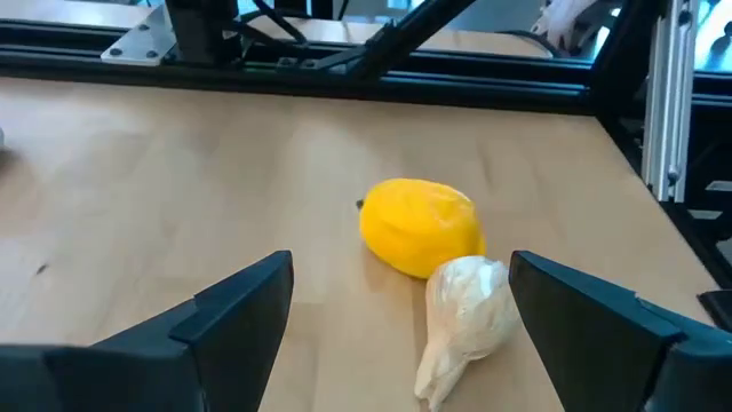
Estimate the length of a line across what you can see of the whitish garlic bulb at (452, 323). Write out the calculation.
Actual size ≈ 3.6 cm
Edges: (425, 298), (486, 355)
Size in pixels = √((486 - 425)² + (355 - 298)²) = 83 px
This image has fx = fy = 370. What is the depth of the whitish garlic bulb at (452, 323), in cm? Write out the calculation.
Distance = focal length × actual size / size in pixels = 370 × 3.6 / 83 = 16.0 cm
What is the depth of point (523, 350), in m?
0.182
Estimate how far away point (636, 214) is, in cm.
25.6
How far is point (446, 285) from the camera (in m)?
0.166
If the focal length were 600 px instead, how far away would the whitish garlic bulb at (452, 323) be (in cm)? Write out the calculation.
Distance = focal length × actual size / size in pixels = 600 × 3.6 / 83 = 26.0 cm
